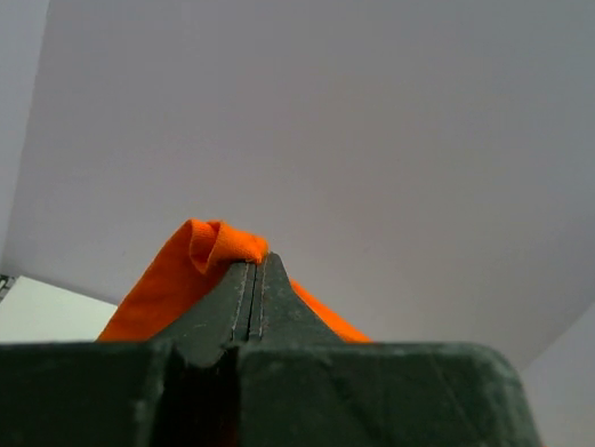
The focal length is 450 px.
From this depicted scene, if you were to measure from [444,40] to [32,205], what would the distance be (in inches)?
29.02

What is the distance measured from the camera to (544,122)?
737mm

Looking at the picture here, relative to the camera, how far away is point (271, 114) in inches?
27.64

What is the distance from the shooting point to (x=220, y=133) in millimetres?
716

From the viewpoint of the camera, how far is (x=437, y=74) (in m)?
0.68

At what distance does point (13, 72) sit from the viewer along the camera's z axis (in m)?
0.56

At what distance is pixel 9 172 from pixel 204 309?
74.8 cm

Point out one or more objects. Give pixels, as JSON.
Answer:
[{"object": "t-shirt", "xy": [194, 255]}]

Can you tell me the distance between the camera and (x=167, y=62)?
25.30 inches

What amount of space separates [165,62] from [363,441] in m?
0.69

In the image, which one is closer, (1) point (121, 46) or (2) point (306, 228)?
(1) point (121, 46)

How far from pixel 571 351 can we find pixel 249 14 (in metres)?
0.96

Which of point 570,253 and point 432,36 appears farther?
point 570,253

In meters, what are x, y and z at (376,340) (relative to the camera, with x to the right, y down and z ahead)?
(0.179, 0.265, 1.037)

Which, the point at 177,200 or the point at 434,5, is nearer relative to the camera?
the point at 434,5

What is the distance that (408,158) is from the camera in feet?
2.50

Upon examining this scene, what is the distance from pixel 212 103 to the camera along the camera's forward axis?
27.00 inches

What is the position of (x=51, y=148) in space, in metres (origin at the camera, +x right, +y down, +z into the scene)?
(-0.405, -0.124, 0.711)
